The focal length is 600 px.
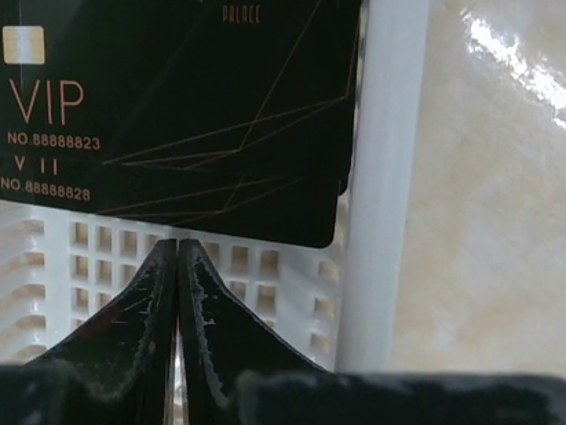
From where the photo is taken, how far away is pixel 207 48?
121 millimetres

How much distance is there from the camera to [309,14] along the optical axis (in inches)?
4.58

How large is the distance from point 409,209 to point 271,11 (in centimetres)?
5.7

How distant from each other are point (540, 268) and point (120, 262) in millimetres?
101

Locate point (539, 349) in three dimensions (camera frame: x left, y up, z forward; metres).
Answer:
(-0.058, -0.031, 0.149)

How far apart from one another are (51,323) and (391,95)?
11.5cm

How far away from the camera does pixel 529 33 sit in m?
0.13

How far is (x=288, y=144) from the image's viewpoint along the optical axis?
0.409 feet

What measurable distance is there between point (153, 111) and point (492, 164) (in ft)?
0.25

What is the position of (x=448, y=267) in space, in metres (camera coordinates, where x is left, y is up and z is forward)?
(-0.038, -0.012, 0.147)

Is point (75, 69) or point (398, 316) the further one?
point (398, 316)

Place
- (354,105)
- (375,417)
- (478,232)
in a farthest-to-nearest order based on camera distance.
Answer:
(478,232) > (354,105) > (375,417)

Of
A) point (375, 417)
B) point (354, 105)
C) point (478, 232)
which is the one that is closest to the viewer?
point (375, 417)

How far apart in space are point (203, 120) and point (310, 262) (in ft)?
0.15

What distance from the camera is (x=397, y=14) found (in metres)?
0.10

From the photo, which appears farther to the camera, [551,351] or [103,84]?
[551,351]

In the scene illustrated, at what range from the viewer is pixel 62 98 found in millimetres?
129

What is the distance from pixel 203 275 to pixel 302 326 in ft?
0.14

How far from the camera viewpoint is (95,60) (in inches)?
4.93

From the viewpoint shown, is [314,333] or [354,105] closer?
[354,105]

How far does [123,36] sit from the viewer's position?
0.12 metres

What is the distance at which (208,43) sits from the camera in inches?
4.77

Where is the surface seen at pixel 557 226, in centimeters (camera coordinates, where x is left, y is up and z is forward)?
(-5.9, -0.3, 14.1)
